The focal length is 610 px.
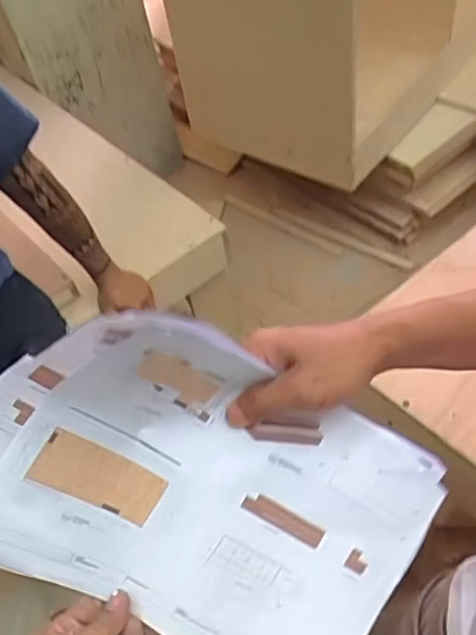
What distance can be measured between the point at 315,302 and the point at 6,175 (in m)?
1.01

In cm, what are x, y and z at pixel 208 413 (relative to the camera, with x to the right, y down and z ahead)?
(-2.0, 7.3, 43.8)

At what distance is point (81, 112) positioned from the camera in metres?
2.00

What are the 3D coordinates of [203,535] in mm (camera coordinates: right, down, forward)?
(-24, 159, 422)

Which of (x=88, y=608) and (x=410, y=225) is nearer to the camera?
(x=88, y=608)

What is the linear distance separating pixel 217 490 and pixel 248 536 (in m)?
0.04

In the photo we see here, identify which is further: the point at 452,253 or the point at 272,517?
the point at 452,253

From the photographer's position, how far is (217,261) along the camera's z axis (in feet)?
4.76

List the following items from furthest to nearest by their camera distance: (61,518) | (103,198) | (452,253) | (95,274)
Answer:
1. (103,198)
2. (95,274)
3. (452,253)
4. (61,518)

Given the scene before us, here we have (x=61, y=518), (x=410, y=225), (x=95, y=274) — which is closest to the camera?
(x=61, y=518)

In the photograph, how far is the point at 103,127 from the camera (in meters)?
2.06

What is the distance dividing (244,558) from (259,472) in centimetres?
6.4

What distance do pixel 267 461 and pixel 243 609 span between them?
11.0 cm

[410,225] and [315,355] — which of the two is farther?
[410,225]

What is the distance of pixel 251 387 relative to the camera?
0.43m

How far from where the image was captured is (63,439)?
0.39 m

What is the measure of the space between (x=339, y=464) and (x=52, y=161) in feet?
3.99

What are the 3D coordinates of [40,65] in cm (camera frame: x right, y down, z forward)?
(-55.0, -68.5, 188.7)

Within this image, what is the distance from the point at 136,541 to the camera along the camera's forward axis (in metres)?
0.42

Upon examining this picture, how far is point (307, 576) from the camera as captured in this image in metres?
0.43

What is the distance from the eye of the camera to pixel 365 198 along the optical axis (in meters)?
2.03

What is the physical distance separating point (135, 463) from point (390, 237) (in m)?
1.68

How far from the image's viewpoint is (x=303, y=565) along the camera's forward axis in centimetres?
43.0
